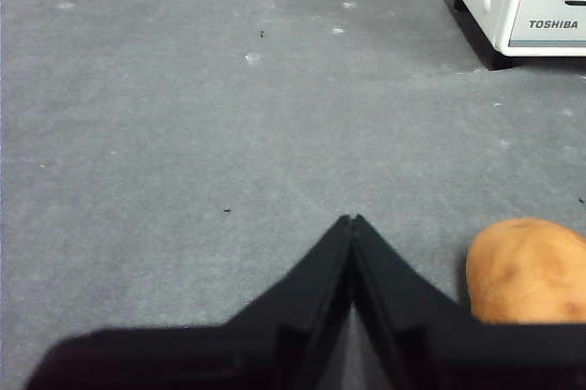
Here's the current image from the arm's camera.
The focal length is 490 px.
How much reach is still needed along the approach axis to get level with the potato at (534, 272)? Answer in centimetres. 5.3
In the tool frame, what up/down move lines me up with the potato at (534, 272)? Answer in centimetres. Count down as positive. 4.6
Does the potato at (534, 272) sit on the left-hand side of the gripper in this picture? no
